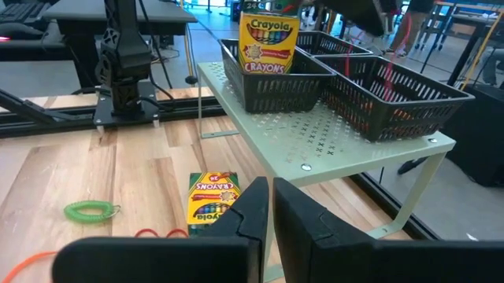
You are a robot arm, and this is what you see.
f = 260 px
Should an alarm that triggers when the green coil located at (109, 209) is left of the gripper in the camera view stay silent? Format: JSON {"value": "no"}
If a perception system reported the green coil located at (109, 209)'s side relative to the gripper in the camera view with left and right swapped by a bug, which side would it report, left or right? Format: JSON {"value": "right"}
